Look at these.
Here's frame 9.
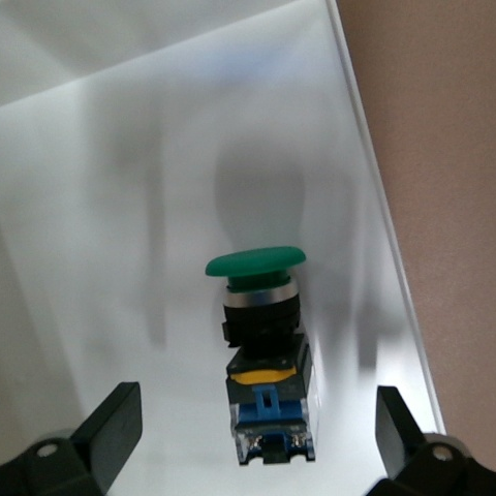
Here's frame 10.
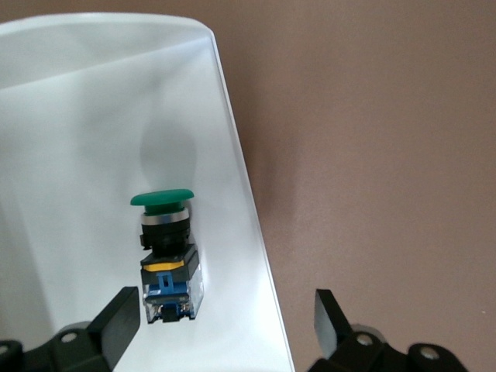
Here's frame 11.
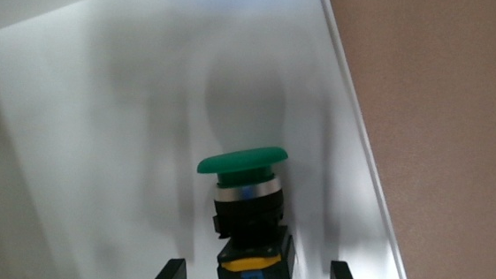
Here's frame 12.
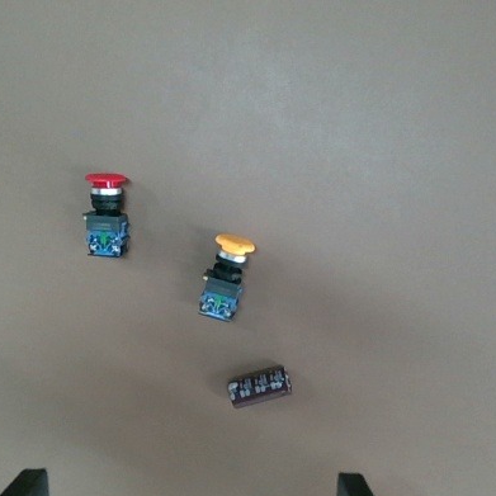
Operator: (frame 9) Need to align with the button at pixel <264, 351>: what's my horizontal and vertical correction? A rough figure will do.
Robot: right by 0 in, up by 1 in
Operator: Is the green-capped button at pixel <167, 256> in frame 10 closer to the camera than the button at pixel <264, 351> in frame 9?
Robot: no
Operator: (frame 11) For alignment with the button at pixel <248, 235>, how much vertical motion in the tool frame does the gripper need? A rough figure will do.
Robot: up by 1 in
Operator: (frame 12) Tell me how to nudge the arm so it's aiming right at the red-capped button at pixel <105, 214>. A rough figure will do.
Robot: left by 4 in, up by 4 in
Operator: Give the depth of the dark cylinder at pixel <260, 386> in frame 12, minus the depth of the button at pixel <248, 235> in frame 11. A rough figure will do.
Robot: 14 in
